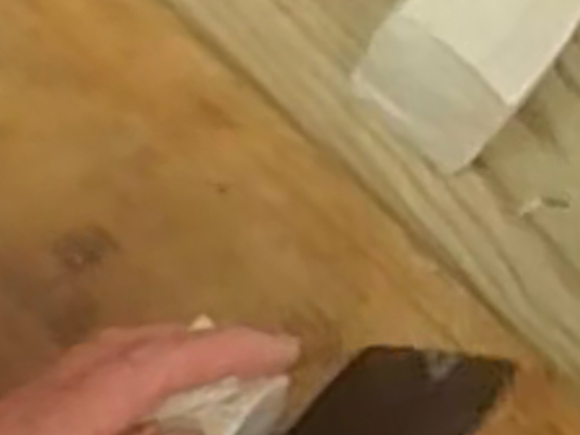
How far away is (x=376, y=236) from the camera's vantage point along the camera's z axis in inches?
22.38

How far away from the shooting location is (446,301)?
0.564 metres

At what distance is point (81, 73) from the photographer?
1.860 feet

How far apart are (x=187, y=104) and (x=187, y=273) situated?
0.198 ft

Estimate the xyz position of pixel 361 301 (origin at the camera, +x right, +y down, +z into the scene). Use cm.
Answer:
(2.4, 2.8, 55.7)

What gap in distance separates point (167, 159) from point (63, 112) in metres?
0.039

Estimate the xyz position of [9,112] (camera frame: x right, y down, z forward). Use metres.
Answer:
(-0.096, -0.036, 0.559)

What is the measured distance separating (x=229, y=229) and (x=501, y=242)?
0.100 meters

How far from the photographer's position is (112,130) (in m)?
0.562

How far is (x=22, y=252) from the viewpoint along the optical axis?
1.794 ft

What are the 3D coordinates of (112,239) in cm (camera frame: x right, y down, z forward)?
(-6.0, 0.7, 55.1)

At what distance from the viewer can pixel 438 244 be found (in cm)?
57.7

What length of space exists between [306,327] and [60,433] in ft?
0.424

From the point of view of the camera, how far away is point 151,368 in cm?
45.6

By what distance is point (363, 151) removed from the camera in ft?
1.937

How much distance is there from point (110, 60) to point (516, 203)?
0.154 meters

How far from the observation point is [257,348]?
18.43 inches
